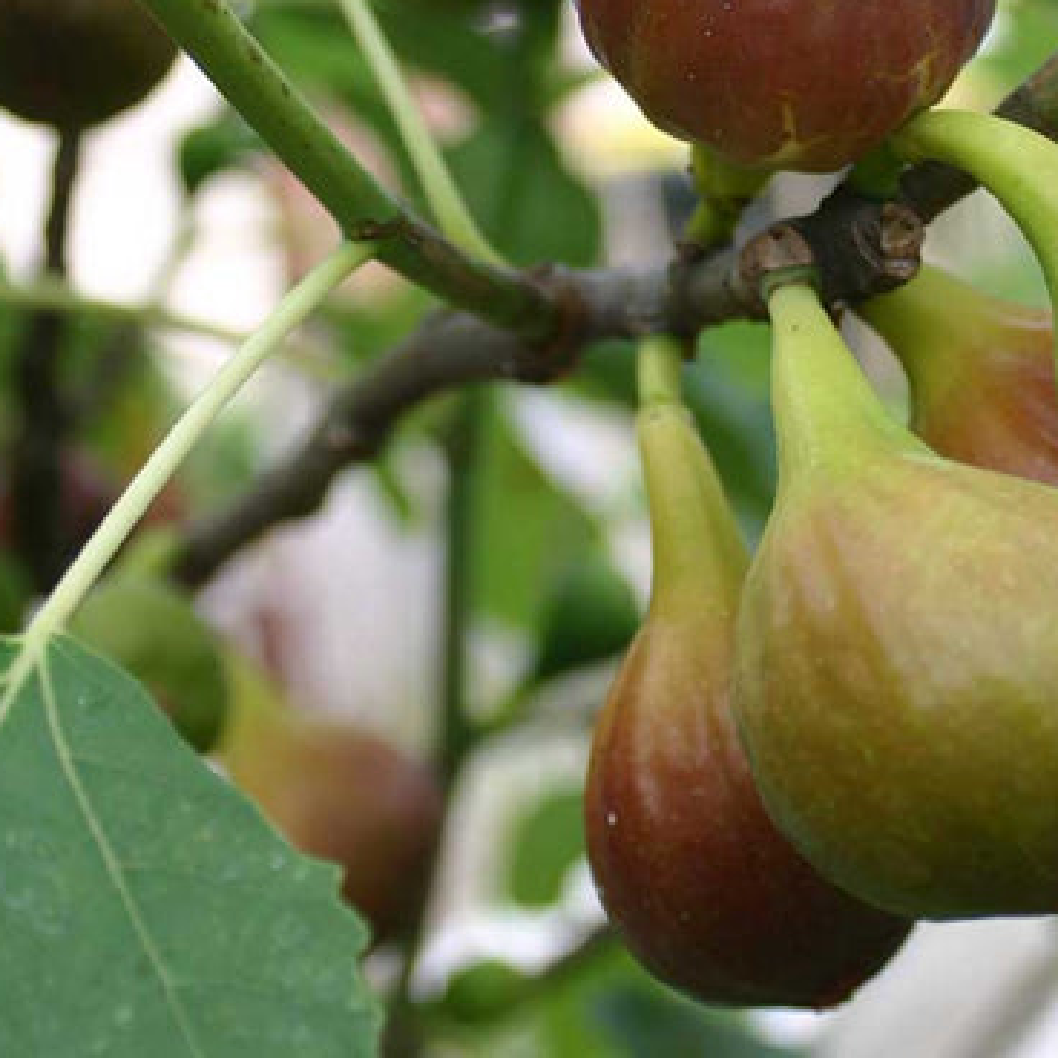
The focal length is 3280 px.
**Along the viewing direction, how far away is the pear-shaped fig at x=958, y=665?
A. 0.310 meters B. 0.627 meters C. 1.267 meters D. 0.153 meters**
A

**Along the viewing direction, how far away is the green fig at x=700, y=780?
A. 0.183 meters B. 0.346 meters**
B

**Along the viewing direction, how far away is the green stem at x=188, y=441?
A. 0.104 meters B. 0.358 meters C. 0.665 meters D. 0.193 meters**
B

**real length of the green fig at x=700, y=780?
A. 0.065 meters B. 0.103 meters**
A

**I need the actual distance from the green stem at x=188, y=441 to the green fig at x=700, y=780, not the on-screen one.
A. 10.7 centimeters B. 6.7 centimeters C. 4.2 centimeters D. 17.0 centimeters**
B

